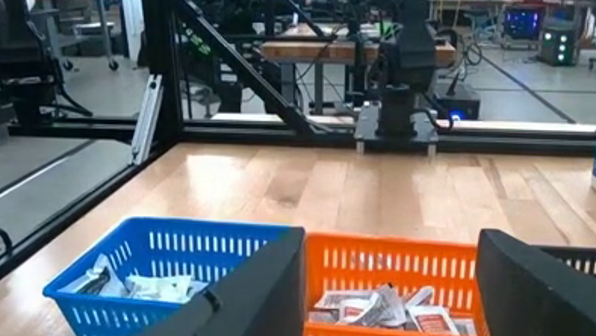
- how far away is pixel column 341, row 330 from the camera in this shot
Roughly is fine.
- 0.3 meters
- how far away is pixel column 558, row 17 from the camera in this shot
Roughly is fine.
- 3.8 meters
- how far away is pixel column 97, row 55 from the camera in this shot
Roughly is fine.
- 4.3 meters
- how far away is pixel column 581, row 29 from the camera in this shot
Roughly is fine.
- 3.6 meters
